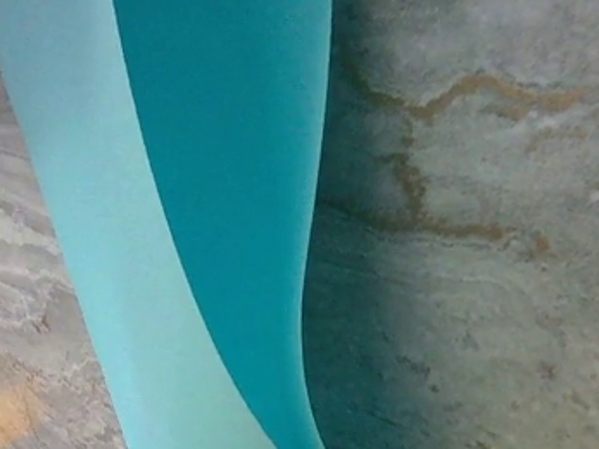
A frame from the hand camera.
In this image, is the surface at (323, 436) over 200 mm away from the camera?

no

In this image, is the surface at (513, 227) over 100 mm away from the camera?

no

In this image, is the surface at (565, 83) over 100 mm away from the camera?

no

In this image, is the surface at (408, 334) over 53 mm away from the camera?

yes

In this image, is the surface at (256, 80) over 33 mm away from the camera?

yes

In this image, is the surface at (347, 218) over 68 mm away from the camera?

yes

Could you estimate how far the surface at (441, 168) is from the camera? Tell me briefly.

The depth is 82 mm.

